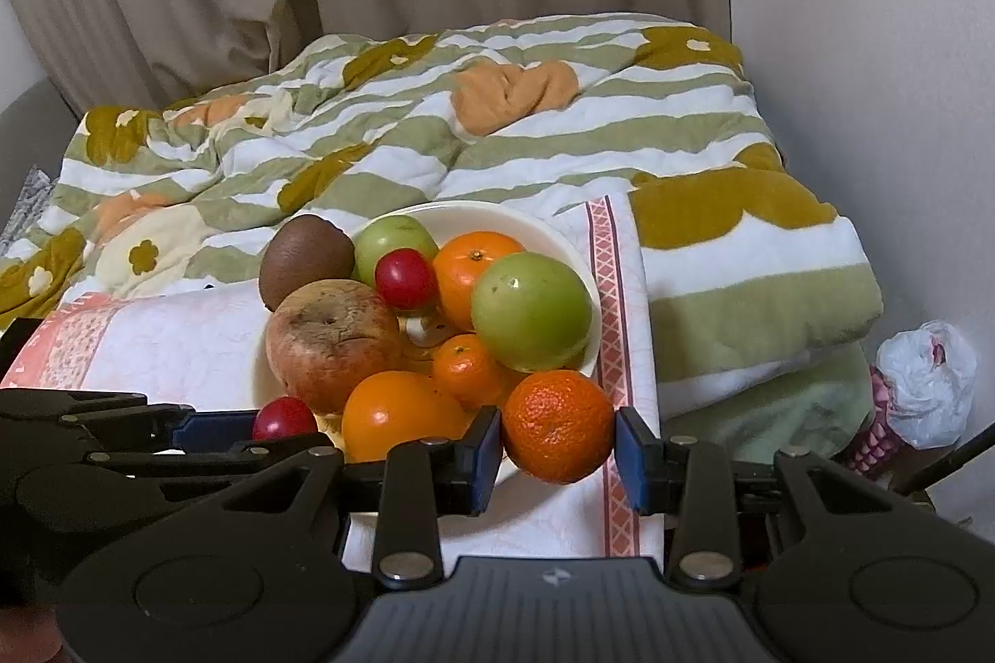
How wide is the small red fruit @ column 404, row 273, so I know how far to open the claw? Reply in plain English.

My estimate is 3.1 cm.

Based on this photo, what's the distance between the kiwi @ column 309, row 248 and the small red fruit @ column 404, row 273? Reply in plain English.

Approximately 6.7 cm.

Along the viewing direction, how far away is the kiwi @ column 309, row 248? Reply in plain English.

Its depth is about 26.6 cm.

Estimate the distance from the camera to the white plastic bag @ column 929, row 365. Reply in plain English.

49.7 cm or so.

